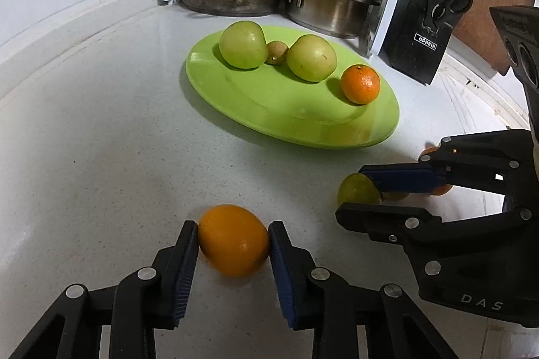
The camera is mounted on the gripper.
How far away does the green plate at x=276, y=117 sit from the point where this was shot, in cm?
18.0 centimetres.
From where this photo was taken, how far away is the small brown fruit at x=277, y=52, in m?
0.234 metres.
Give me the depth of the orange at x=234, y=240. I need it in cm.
10.4 centimetres.
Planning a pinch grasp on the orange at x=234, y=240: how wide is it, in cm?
3.7 centimetres.
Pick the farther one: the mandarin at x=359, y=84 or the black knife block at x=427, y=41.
The black knife block.
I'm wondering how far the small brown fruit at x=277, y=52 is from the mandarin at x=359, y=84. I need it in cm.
9.0 centimetres.
